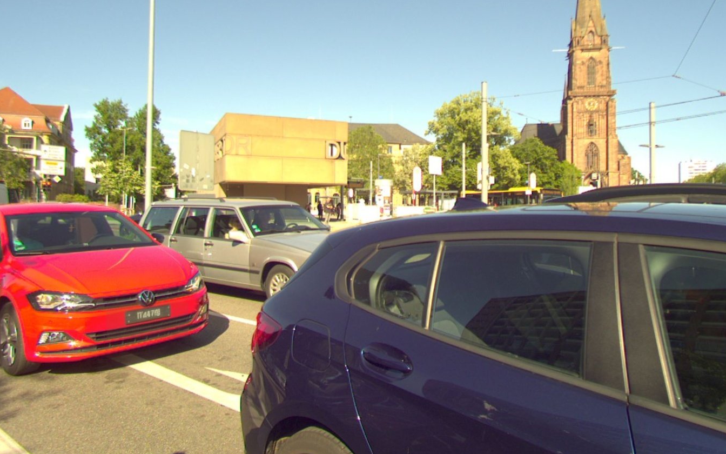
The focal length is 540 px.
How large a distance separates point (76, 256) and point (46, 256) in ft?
0.78

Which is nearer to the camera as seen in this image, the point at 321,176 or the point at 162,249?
the point at 162,249

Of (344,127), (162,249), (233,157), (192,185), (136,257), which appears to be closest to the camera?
(136,257)

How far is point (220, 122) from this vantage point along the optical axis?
40100 millimetres

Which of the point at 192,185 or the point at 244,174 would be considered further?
the point at 244,174

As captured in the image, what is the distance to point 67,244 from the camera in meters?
6.24

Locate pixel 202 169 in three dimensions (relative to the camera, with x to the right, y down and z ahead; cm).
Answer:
(-457, -160, 1533)

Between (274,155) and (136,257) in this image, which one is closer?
(136,257)

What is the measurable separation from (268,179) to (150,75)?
22.3 m

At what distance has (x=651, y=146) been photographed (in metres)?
29.8

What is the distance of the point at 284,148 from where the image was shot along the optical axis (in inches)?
1538

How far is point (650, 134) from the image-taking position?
2977 cm

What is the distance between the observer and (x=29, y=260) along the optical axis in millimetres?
4795

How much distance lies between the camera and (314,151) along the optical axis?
131ft

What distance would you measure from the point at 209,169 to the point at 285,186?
2588 cm

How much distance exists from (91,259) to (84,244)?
168cm

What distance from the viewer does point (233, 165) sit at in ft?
124

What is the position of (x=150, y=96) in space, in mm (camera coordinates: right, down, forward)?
(-6505, -3900, 16388)

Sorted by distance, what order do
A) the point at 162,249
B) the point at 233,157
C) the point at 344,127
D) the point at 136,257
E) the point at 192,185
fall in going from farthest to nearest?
1. the point at 344,127
2. the point at 233,157
3. the point at 192,185
4. the point at 162,249
5. the point at 136,257

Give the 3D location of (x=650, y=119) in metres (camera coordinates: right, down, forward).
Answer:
(16.14, -5.90, 29.77)

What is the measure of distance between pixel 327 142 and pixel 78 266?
36.1 meters

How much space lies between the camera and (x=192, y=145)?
589 inches

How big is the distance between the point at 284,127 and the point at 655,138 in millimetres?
24037
